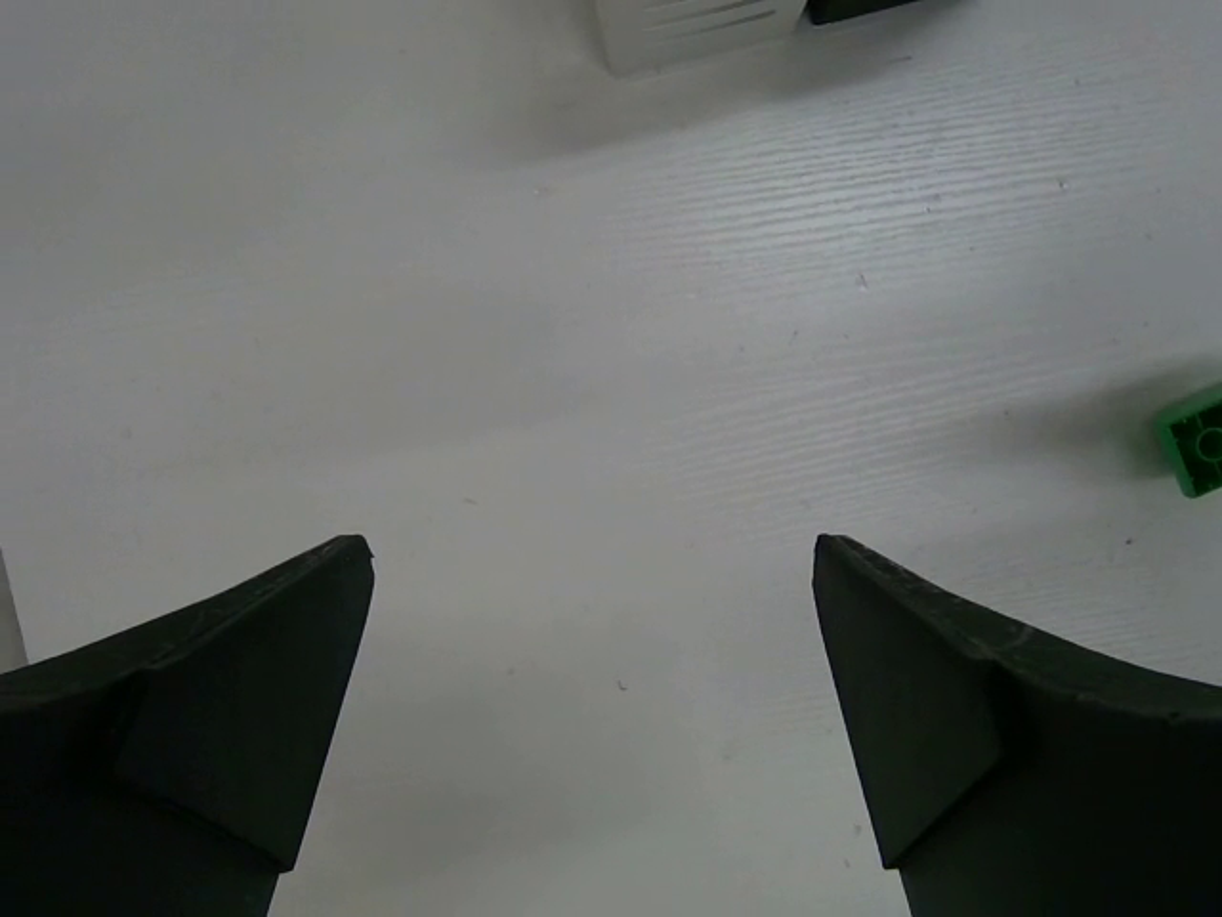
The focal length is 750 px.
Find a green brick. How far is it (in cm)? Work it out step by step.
Location: (1190, 425)
Opposite edges: (1188, 398), (1188, 495)
Apparent size = 495 - 398 = 97 px
Real size: about 3.7 cm
Distance from the camera = focal length * real size / apparent size = 750 * 3.7 / 97 = 28.6 cm
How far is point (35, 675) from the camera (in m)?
0.08
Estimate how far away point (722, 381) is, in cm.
30.2
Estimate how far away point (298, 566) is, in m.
0.12
